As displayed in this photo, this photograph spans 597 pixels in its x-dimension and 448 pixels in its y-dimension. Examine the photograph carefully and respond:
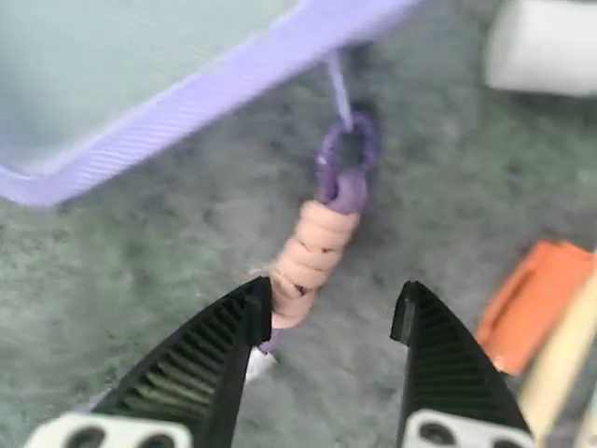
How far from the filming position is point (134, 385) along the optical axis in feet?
0.274

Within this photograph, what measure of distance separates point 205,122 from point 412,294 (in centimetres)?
7.6

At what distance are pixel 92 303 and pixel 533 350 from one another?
142mm

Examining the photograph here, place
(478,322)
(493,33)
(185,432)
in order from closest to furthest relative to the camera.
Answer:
1. (185,432)
2. (493,33)
3. (478,322)

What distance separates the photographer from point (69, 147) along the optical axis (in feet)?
0.422

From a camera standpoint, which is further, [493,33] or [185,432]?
[493,33]

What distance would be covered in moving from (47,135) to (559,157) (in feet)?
0.490

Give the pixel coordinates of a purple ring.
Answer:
(348, 153)

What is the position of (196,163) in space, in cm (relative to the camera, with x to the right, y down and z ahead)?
(-3.3, -1.8, 12.7)

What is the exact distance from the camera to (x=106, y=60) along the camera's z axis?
0.397 ft

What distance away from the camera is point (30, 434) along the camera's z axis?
6.34 inches

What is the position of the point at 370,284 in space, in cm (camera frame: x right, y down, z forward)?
(2.0, 1.9, 13.1)

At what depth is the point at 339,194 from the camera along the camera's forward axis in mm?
120

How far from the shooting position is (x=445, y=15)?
110 millimetres

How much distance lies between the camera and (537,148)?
0.116 metres

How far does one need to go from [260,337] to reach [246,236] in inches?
1.25

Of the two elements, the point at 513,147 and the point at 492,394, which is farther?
the point at 513,147

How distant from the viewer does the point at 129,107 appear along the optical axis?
0.124 metres
